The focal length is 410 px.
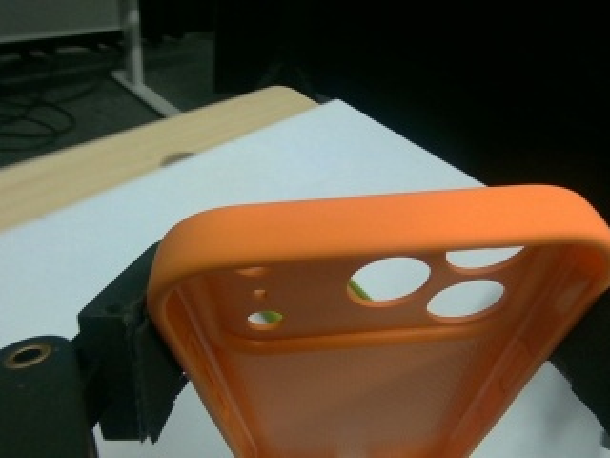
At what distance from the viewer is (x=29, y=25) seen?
1399 mm

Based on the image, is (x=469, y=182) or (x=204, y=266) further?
(x=469, y=182)

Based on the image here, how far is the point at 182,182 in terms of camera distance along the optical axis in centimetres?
38.7

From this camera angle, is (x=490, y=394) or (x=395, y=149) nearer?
(x=490, y=394)

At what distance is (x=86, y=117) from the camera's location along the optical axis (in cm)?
154.6

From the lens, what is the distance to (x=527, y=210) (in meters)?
0.06

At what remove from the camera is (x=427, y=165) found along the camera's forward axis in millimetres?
498

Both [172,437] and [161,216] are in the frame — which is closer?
[172,437]

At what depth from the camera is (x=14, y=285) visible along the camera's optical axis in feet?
0.92

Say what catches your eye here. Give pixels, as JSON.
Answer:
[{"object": "orange case", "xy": [382, 323]}]

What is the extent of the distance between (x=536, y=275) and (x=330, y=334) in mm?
41

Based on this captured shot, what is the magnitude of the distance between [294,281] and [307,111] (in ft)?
1.59

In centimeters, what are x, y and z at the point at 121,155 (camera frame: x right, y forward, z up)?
(-18.9, 43.3, 7.6)

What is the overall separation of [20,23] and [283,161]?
143.2 centimetres

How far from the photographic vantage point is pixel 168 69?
1.94m

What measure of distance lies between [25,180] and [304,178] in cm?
25.5

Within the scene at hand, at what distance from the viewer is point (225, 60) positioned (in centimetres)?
154.1

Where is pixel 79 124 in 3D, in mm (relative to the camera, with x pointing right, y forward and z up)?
(-804, 1507, 372)
